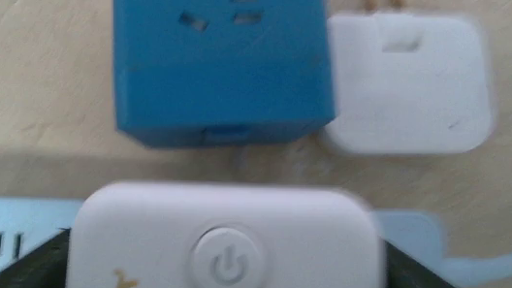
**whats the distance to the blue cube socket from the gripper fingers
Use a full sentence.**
From the end effector fingertips to the blue cube socket it is 0.049 meters.

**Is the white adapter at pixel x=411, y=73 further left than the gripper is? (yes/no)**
No

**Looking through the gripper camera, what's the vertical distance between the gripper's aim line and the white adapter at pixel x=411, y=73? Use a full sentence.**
Viewed through the wrist-mounted camera, the white adapter at pixel x=411, y=73 is displaced vertically from the gripper's boresight by 0.025 meters up.

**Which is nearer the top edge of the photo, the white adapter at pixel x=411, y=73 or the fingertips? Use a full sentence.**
The white adapter at pixel x=411, y=73 is closer to the top edge than the fingertips.

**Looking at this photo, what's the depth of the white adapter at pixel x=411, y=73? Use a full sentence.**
The white adapter at pixel x=411, y=73 sits 0.143 meters from the camera.

